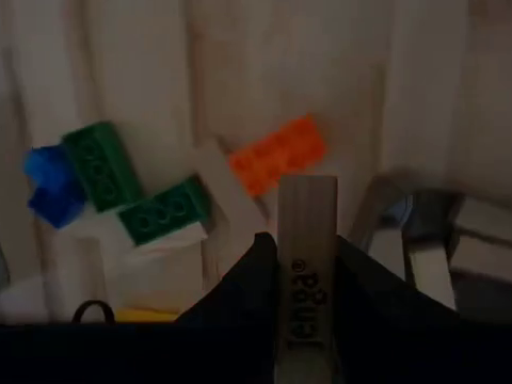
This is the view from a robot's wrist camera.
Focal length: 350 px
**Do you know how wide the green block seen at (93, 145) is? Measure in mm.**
It measures about 37 mm.

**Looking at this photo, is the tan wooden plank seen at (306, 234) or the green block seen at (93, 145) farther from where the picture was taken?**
The green block is the more distant one.

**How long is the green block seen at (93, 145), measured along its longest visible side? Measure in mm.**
Estimated 61 mm.

